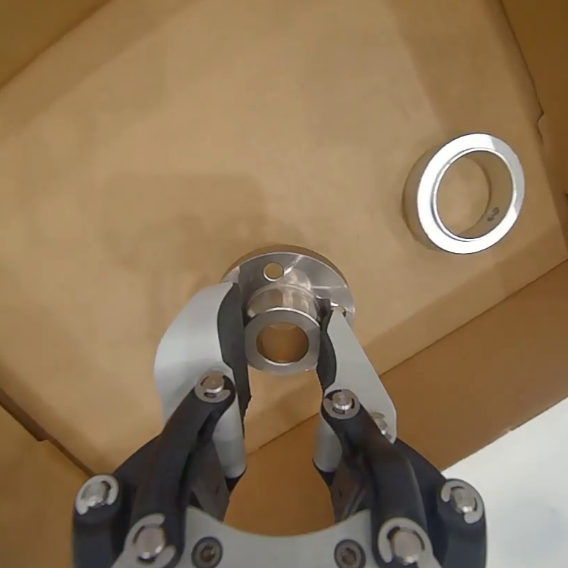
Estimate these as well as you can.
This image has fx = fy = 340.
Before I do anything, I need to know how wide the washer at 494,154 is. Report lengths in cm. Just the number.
5.2
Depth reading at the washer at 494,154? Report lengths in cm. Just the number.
13.7
